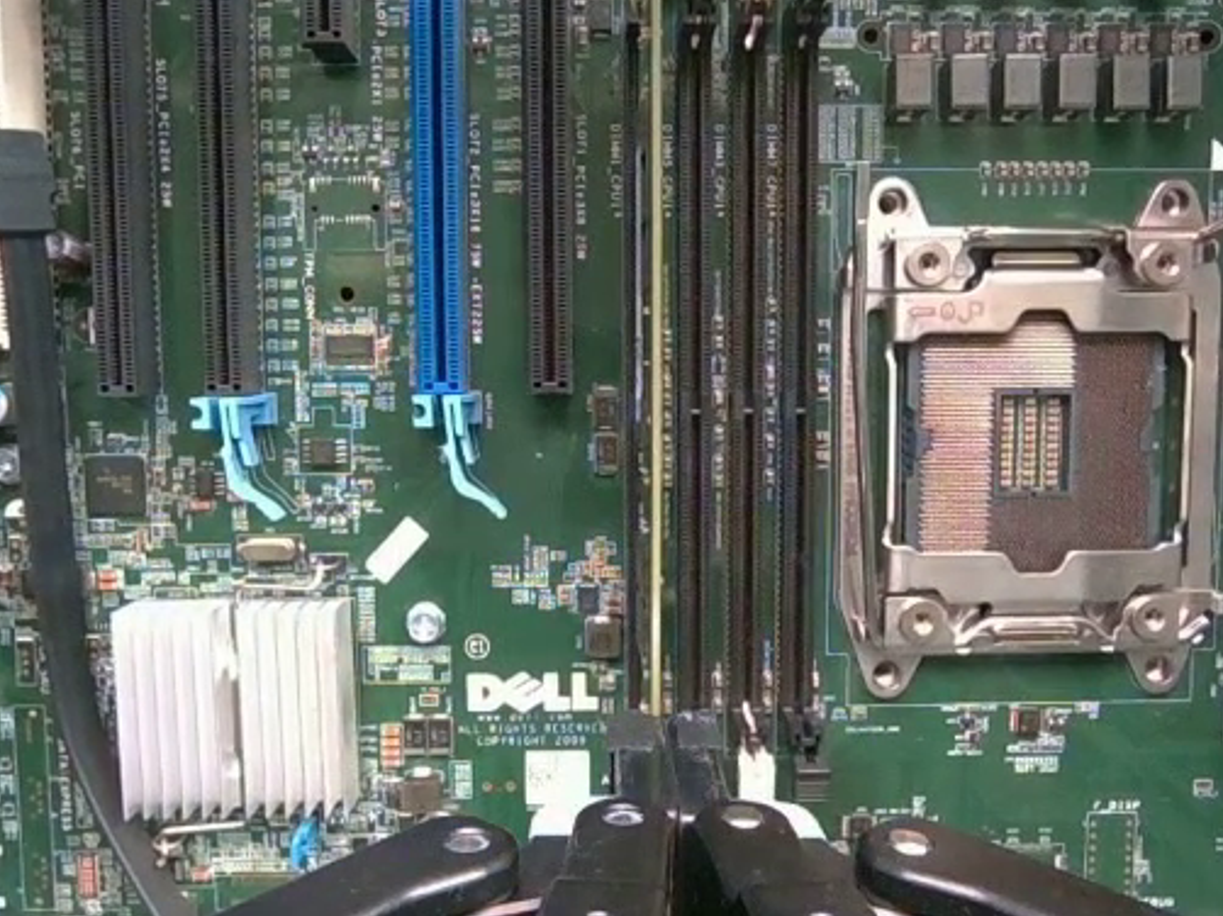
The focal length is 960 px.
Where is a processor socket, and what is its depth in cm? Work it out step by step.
Location: (1029, 378)
Edge pixels: (1026, 229), (1029, 653)
Apparent size = √((1029 - 1026)² + (653 - 229)²) = 424 px
Real size ≈ 8.5 cm
Depth = focal length × real size / apparent size = 960 × 8.5 / 424 = 19.2 cm
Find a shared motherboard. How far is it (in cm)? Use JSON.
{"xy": [656, 281], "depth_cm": 18.9}
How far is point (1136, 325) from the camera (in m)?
0.19
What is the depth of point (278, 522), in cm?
19.5
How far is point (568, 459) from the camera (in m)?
0.20
